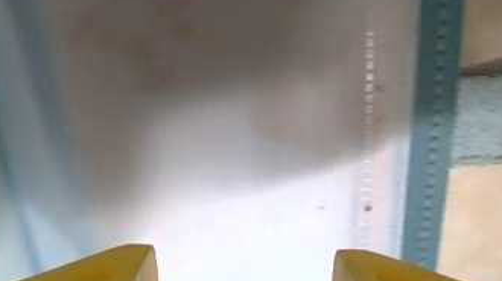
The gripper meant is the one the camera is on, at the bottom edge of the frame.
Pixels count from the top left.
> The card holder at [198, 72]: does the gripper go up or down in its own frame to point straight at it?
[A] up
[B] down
A
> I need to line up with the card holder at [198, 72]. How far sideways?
Left: 8 millimetres
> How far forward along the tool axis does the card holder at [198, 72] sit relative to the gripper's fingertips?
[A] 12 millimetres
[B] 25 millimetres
B
